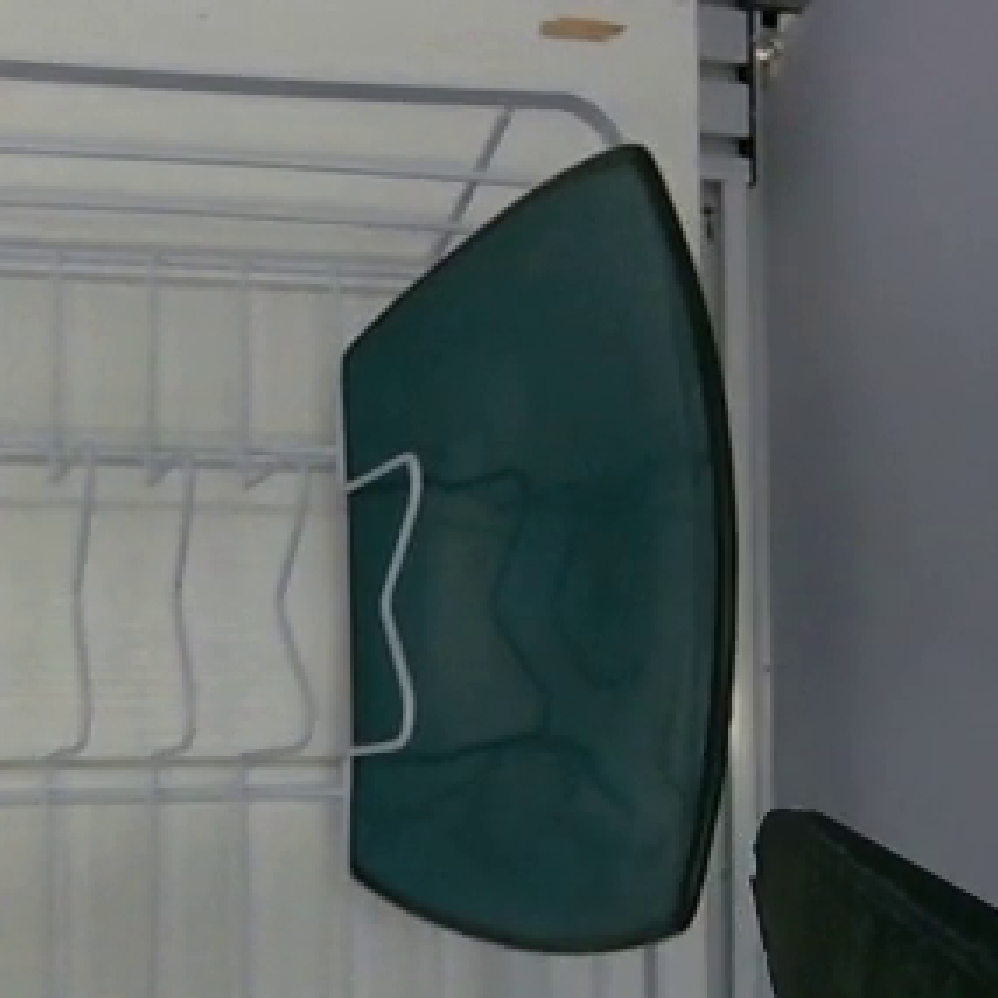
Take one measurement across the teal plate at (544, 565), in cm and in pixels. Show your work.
Real span ≈ 17.7 cm
Edges: (533, 195), (545, 952)
Apparent span = √((545 - 533)² + (952 - 195)²) = 757 px
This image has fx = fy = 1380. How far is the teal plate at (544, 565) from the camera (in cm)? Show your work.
Distance from the camera = focal length × real span / apparent span = 1380 × 17.7 / 757 = 32.3 cm
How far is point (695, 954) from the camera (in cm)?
46.7
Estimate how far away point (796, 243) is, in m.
0.52
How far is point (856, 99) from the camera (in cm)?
48.8
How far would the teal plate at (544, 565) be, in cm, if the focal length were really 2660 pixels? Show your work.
Distance from the camera = focal length × real span / apparent span = 2660 × 17.7 / 757 = 62.2 cm
